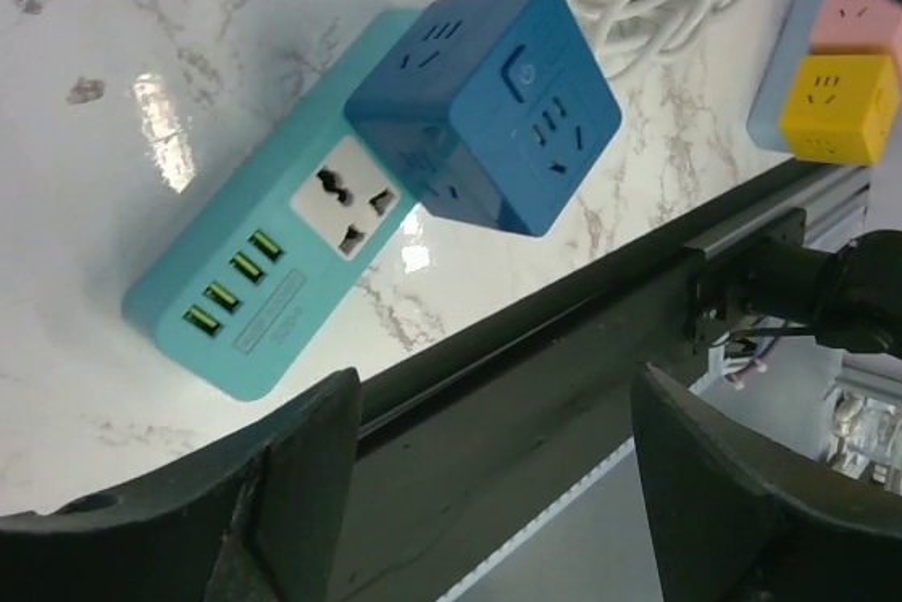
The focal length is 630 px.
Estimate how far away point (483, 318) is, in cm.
33.7
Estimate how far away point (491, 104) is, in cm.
18.4
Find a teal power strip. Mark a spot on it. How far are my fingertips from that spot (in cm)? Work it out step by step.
Where the fingertips would meet: pixel (492, 378), depth ≈ 14.9 cm
Teal power strip: pixel (238, 296), depth ≈ 20.6 cm
Forward = object depth − fingertip depth = 20.6 − 14.9 = 5.7 cm
Right of the fingertips ≈ -8.4 cm
Down from the fingertips ≈ -2.0 cm
Straight-line distance = √(forward² + right² + down²) = √(5.7² + (-8.4)² + (-2.0)²) = 10.3 cm
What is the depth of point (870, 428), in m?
0.921
